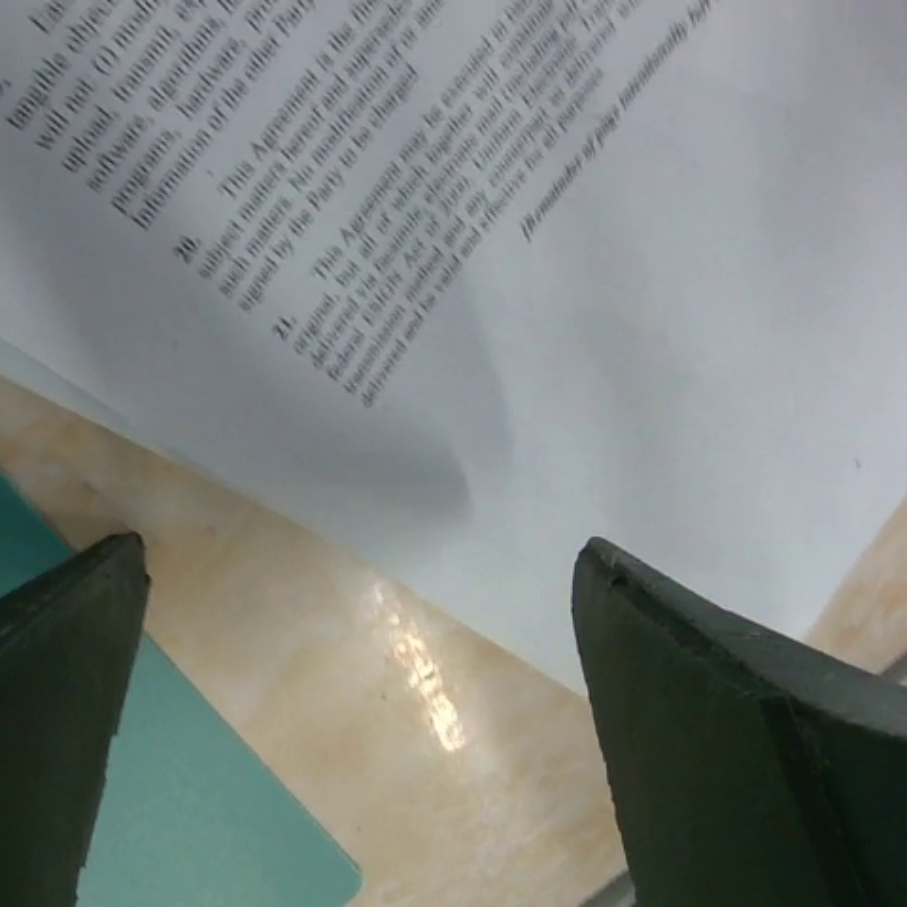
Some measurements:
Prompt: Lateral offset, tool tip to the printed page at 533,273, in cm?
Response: 4 cm to the right

